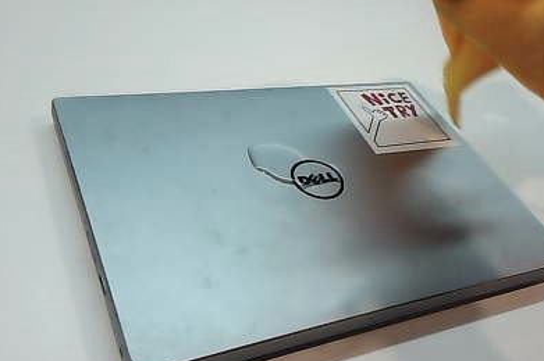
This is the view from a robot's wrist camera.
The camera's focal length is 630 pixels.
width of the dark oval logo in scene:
4 cm
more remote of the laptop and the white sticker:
the white sticker
